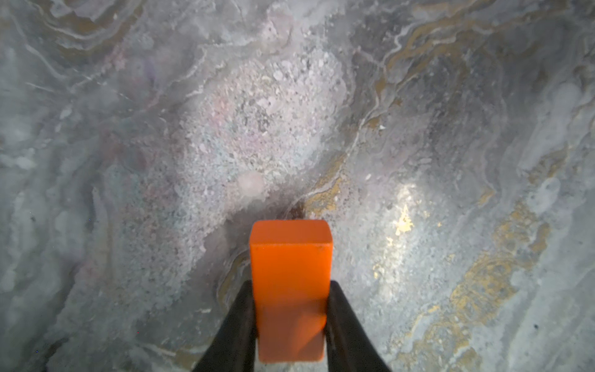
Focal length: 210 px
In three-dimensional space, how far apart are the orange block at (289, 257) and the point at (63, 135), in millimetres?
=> about 112 mm
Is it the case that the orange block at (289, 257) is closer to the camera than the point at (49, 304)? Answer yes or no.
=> yes
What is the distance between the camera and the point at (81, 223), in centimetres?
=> about 9.8 cm
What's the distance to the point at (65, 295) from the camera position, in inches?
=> about 4.1 in
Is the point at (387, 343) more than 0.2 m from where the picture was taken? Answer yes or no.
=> no
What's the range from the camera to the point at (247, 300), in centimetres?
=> about 8.1 cm
